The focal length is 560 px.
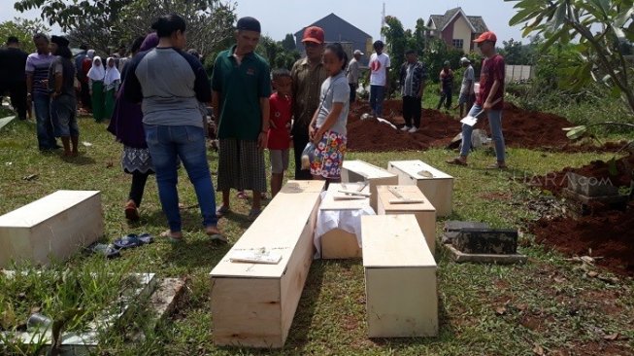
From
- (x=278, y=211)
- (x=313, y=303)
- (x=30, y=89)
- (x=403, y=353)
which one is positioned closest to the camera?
(x=403, y=353)

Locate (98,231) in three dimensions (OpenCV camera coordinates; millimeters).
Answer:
(-1801, 436, 4578)

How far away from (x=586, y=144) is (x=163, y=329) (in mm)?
9236

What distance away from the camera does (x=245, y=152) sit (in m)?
4.92

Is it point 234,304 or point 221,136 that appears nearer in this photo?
point 234,304

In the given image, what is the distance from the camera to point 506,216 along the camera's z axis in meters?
5.29

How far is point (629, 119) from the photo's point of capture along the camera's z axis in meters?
10.3

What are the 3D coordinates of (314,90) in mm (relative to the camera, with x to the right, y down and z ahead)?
(-27, -819, 5230)

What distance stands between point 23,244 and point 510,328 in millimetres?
3103

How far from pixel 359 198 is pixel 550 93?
43.8 ft

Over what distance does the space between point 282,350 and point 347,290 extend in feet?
2.70

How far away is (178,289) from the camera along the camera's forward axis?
336 centimetres

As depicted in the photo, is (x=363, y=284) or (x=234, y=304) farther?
(x=363, y=284)

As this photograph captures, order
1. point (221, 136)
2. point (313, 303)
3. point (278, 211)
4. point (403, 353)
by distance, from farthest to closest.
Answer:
point (221, 136) > point (278, 211) > point (313, 303) > point (403, 353)

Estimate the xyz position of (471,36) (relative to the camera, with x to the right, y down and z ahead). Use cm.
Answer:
(1555, -1423, 5594)

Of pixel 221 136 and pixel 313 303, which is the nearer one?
pixel 313 303

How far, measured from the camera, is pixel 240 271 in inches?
112

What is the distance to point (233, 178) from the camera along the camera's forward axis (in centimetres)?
499

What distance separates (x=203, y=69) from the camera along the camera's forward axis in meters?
4.12

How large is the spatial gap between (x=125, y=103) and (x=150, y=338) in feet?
8.88

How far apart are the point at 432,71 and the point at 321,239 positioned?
25.9 m

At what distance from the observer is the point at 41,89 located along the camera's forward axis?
8.06 m

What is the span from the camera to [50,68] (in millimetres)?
7547
